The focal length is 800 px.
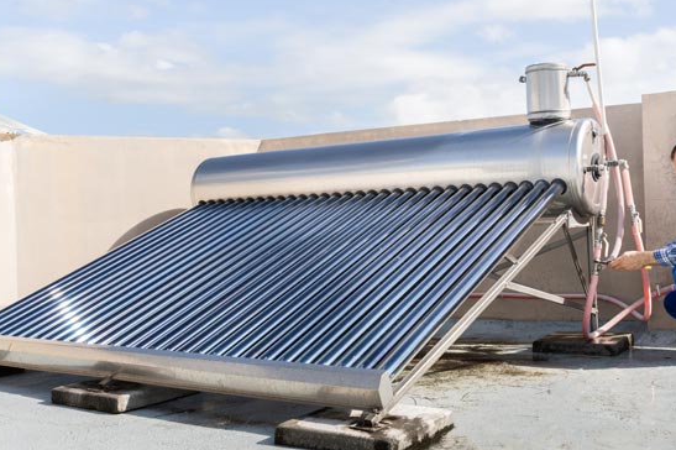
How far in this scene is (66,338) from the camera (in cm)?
409

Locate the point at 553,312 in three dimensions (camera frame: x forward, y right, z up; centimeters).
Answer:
(656, 180, -73)

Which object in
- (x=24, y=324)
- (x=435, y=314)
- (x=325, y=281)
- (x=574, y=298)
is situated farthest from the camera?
(x=574, y=298)

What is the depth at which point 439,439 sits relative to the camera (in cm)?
317

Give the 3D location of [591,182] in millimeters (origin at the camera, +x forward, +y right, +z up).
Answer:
(4581, 1483, 250)

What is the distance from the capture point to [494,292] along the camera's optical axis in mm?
3423

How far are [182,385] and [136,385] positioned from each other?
0.66 metres

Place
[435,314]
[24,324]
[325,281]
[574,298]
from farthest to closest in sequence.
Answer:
[574,298]
[24,324]
[325,281]
[435,314]

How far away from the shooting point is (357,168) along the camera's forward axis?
5.26 m

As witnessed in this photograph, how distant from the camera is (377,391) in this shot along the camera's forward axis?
9.37 feet

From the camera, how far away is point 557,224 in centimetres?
432

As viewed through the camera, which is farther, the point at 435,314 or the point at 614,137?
the point at 614,137

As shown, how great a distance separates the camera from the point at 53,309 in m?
4.58

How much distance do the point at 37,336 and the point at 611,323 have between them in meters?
3.45

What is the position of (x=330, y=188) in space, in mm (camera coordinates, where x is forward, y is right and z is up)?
(5407, -48, 247)

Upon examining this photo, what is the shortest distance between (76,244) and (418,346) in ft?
17.6

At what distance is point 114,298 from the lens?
4.45 m

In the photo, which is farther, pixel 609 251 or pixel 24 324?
pixel 609 251

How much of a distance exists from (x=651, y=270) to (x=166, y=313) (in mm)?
3663

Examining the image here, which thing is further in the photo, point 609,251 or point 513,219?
point 609,251

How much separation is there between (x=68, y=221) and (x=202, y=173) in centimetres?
197

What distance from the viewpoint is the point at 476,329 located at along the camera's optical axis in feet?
21.1

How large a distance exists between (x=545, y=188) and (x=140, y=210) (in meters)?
4.54
